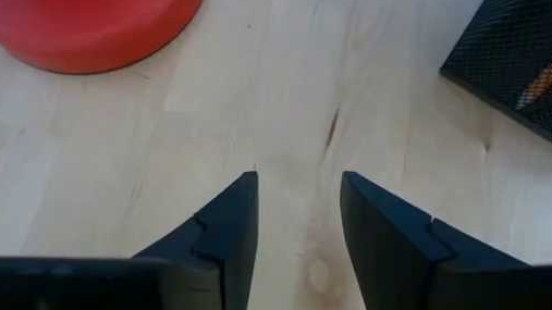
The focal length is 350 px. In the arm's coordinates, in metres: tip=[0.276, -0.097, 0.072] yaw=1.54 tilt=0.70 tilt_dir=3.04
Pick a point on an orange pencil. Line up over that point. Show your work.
Orange pencil: at (534, 90)
Where the gripper would land: (269, 215)
Offset right in the picture ≈ 0.141 m
Offset up in the picture ≈ 0.063 m
Picture right, in the arm's axes = (cos(yaw), sin(yaw)) = (cos(1.54), sin(1.54)) = (0.031, 1.000)
Picture up, in the arm's axes = (-sin(yaw), cos(yaw)) = (-1.000, 0.031)
Move = offset right · picture right + offset up · picture up = 0.141 · (0.031, 1.000) + 0.063 · (-1.000, 0.031) = (-0.059, 0.143) m
Goal = tip + move = (0.276, -0.097) + (-0.059, 0.143) = (0.217, 0.046) m
Length of the move = √((-0.059)² + 0.143²) = 0.155 m
Lined up already (within 0.02 m)? 0.155 ≥ 0.02, so no
